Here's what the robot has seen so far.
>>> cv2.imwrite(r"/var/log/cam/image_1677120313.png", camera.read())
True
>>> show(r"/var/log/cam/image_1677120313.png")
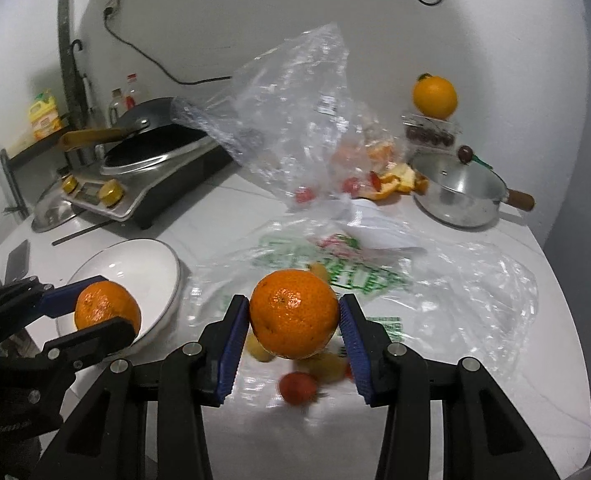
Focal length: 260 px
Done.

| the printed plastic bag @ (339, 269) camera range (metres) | 0.28 |
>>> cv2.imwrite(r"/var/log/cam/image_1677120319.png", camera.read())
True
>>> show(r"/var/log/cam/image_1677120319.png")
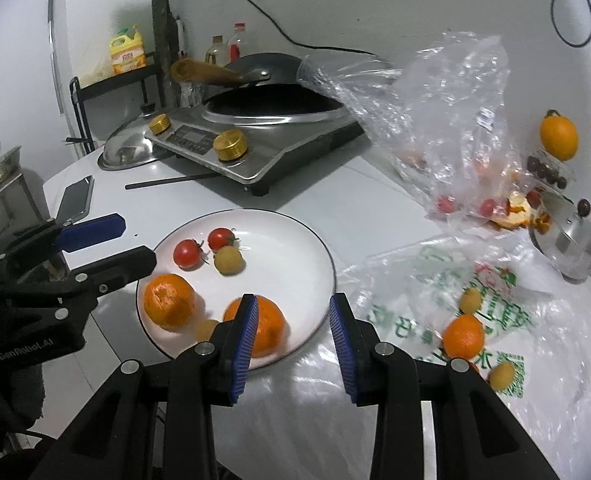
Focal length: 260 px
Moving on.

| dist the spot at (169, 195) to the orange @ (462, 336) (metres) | 0.41 |
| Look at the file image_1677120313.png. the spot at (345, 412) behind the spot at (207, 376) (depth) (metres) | 0.09 |
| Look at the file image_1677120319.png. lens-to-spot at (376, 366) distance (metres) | 0.07 |
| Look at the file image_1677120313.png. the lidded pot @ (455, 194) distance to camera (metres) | 0.30 |
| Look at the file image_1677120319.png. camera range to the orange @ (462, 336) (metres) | 0.16 |
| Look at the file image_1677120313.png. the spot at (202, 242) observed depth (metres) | 0.33 |
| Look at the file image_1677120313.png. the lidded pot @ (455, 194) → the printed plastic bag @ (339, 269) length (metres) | 0.20 |
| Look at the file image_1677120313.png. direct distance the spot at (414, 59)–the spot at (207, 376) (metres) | 0.66 |
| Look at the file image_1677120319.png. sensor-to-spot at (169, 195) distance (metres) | 0.36 |
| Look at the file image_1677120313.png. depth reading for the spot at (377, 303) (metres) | 0.24 |
